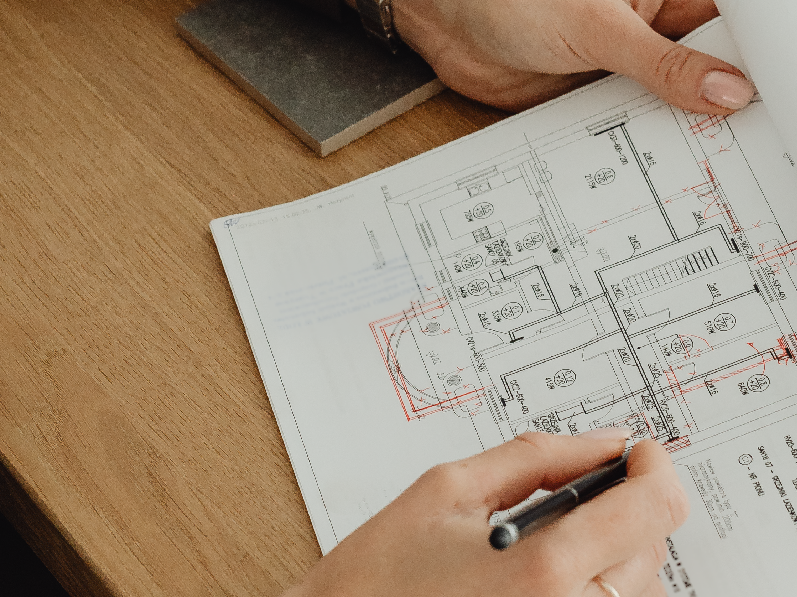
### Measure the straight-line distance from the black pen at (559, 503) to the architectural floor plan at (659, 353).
approx. 8.8 cm

